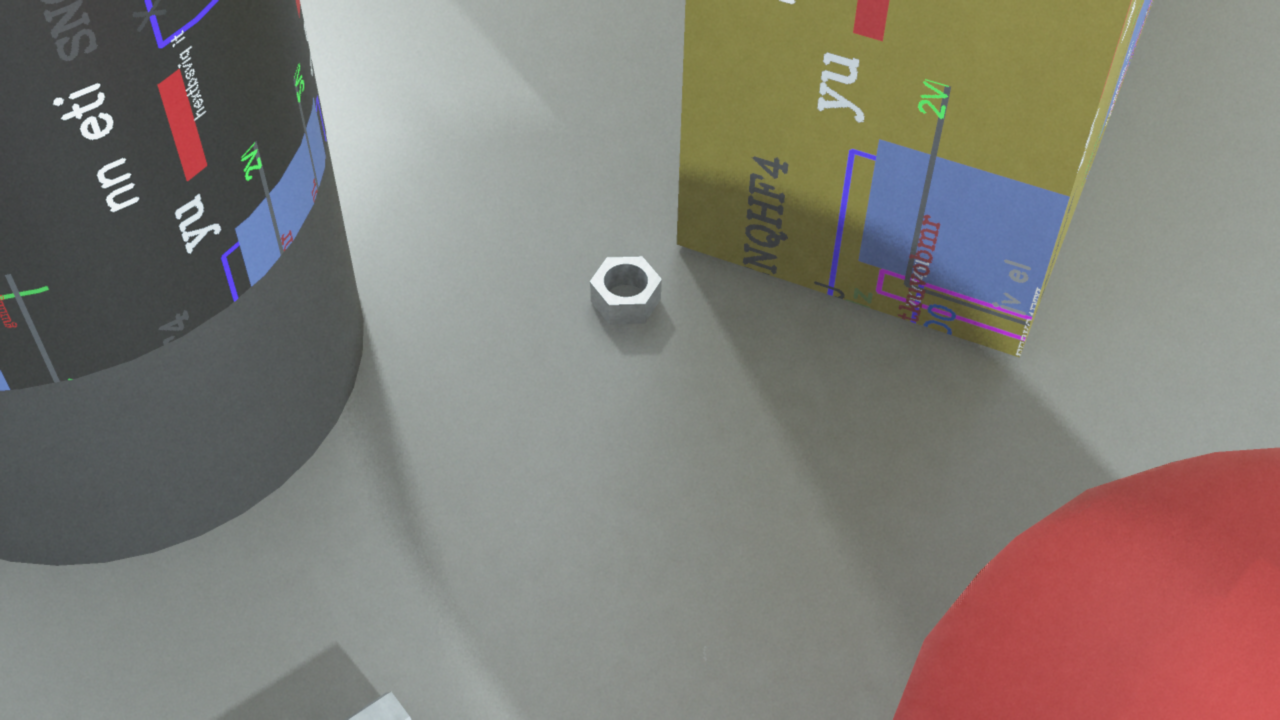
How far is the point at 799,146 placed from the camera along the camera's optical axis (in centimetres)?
23.1

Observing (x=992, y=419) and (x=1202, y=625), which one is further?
(x=992, y=419)

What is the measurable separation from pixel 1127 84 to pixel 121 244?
18.2 cm

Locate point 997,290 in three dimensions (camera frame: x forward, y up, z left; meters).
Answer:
(0.236, 0.010, -0.053)

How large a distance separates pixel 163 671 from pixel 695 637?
0.232 ft

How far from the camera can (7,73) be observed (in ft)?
0.515

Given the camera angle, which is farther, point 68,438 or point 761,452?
point 761,452

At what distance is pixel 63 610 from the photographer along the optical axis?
0.218 m

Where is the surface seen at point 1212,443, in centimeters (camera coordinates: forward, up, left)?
(23.6, -1.2, -8.4)

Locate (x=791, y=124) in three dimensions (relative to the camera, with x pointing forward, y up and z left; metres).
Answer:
(0.229, 0.034, -0.022)

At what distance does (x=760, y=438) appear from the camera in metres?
0.236

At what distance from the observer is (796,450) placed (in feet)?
0.770

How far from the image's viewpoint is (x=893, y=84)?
215 mm

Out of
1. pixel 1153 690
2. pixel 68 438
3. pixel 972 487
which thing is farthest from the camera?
pixel 972 487

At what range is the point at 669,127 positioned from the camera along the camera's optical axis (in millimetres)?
277

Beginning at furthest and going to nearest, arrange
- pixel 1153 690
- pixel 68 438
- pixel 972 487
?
1. pixel 972 487
2. pixel 68 438
3. pixel 1153 690

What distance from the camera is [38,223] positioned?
172mm

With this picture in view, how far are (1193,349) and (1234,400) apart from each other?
0.035 feet

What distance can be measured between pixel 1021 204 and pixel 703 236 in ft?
0.177

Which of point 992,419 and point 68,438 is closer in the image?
point 68,438

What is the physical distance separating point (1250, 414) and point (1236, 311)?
0.066ft

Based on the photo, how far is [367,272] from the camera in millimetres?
256
